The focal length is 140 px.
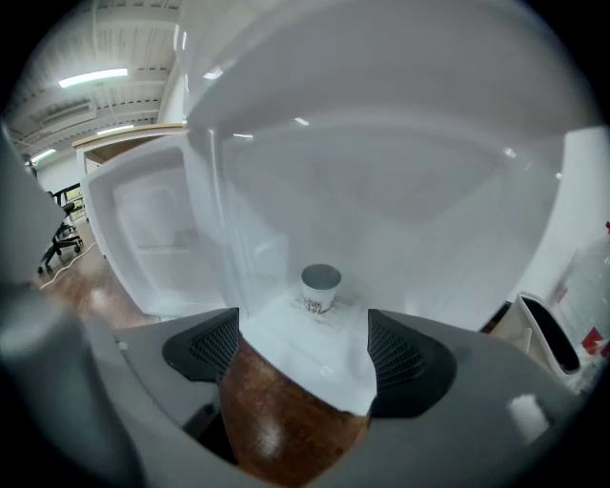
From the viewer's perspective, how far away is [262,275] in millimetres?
258

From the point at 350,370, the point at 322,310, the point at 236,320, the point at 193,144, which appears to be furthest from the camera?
the point at 322,310

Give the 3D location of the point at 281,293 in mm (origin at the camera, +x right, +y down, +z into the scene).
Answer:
(-50, 107, 293)

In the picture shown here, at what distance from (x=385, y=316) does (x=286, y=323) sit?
233 millimetres

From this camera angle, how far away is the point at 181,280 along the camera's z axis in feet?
0.783

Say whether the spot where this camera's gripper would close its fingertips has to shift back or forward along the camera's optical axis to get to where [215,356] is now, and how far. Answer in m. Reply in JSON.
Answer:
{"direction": "back", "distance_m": 0.052}

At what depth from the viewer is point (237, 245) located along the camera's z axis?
0.203 meters

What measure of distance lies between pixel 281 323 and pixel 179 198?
0.271 meters

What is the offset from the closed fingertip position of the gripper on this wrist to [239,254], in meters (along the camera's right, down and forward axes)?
(-0.095, -0.036, 0.105)

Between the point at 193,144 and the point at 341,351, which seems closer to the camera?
the point at 193,144

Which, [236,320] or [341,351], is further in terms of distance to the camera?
[341,351]

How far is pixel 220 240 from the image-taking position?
0.613ft

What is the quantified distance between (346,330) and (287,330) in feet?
0.359

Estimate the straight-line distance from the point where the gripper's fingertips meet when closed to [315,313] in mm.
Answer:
179

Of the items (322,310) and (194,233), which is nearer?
(194,233)

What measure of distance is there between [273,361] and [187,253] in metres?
0.245

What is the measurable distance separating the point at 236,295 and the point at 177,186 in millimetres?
205

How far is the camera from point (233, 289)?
0.236m

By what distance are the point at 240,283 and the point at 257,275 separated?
1.31 inches

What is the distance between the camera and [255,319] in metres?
0.264

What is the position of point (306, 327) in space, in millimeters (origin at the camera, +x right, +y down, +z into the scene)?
(2, 158, 246)

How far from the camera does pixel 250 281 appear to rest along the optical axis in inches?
9.61

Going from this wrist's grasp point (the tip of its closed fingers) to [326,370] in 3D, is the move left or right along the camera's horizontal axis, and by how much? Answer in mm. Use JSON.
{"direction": "right", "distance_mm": 42}

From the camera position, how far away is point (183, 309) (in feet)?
0.843

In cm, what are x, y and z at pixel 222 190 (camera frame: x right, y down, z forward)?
(-10.2, -6.5, 15.8)

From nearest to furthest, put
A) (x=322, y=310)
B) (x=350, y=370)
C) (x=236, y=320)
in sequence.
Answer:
(x=236, y=320), (x=350, y=370), (x=322, y=310)

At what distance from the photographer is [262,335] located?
0.242 meters
